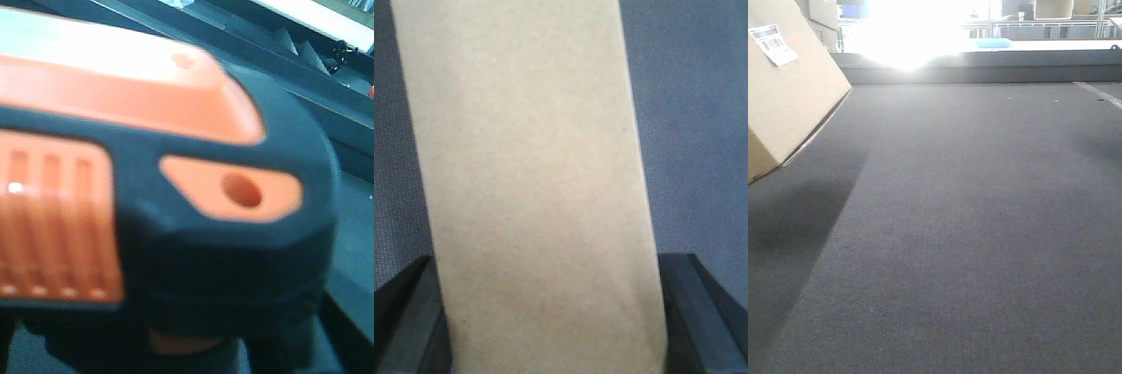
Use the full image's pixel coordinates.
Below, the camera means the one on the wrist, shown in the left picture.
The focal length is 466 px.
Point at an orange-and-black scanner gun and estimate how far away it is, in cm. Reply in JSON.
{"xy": [77, 174], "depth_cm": 5.7}
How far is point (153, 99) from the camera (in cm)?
6.8
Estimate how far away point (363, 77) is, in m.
1.599
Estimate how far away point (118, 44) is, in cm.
8.2
